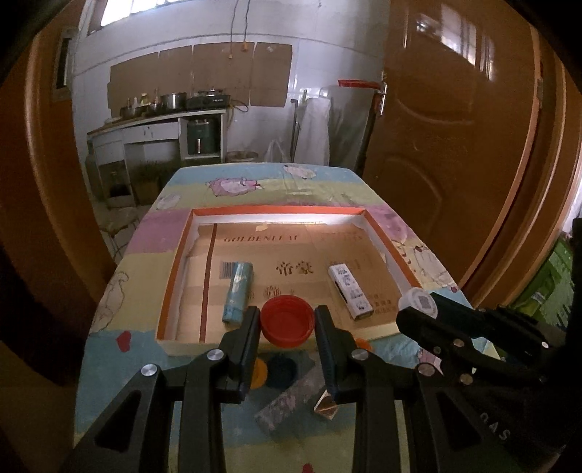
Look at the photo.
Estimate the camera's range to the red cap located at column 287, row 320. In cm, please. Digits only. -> 11.7
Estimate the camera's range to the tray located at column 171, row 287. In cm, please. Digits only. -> 21.8
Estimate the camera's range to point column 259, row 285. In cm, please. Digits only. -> 26.2
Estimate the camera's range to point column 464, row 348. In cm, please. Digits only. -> 8.1
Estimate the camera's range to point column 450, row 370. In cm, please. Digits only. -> 7.8
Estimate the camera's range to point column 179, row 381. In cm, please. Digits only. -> 6.5
